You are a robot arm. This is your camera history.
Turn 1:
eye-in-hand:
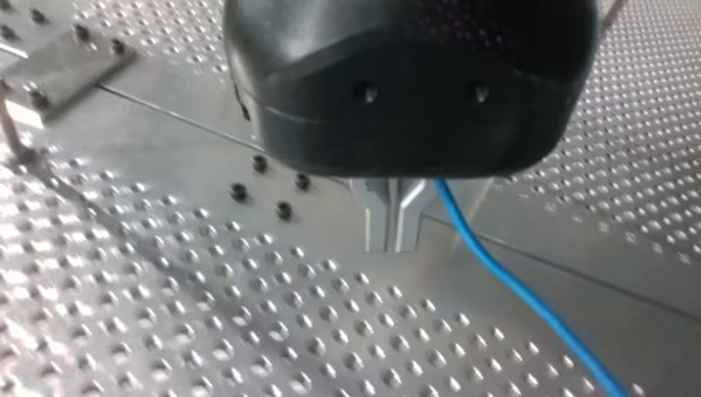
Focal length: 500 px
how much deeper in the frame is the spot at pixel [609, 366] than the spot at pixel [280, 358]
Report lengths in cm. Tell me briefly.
I'd say 4 centimeters.
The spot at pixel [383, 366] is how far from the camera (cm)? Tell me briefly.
Maybe 25 centimeters.
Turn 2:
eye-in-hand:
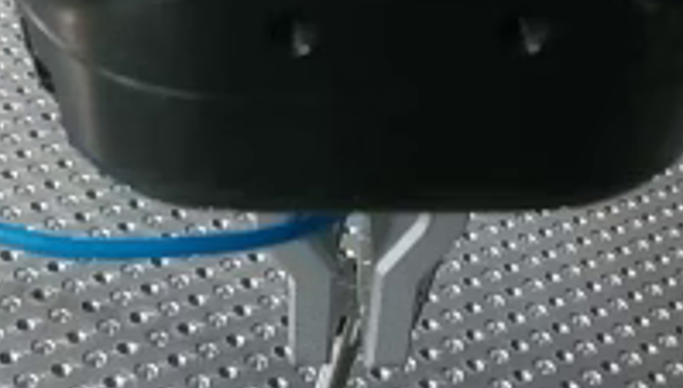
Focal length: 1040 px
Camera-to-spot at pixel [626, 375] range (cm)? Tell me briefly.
Around 45 centimeters.
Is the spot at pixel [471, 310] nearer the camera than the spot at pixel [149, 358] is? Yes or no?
no
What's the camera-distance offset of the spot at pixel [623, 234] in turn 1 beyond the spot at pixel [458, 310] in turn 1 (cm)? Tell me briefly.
Approximately 8 centimeters.
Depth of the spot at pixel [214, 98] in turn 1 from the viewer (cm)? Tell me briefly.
Estimated at 37 centimeters.
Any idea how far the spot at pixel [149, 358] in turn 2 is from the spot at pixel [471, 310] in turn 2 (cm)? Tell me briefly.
approx 16 centimeters
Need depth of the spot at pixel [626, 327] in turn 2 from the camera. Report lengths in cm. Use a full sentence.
The spot at pixel [626, 327] in turn 2 sits about 49 centimeters away.
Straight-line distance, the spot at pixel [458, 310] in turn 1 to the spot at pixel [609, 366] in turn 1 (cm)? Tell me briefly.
Straight line: 9 centimeters.
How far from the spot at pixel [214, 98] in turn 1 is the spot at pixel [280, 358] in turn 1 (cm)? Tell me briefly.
About 21 centimeters.
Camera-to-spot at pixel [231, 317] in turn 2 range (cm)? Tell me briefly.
43 centimeters or so.
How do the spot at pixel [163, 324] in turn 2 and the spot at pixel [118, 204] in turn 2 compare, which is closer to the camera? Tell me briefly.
Closer: the spot at pixel [163, 324] in turn 2
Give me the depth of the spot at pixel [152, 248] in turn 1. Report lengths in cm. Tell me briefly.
It's about 27 centimeters away.
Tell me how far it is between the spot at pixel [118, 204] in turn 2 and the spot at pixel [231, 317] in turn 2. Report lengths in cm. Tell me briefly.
Somewhere around 9 centimeters.
